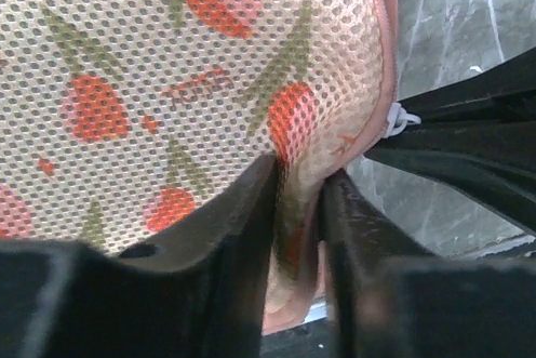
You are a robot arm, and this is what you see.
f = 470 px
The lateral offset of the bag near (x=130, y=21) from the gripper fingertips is 0.04 m to the left.
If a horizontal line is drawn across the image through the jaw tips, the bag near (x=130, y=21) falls above it.
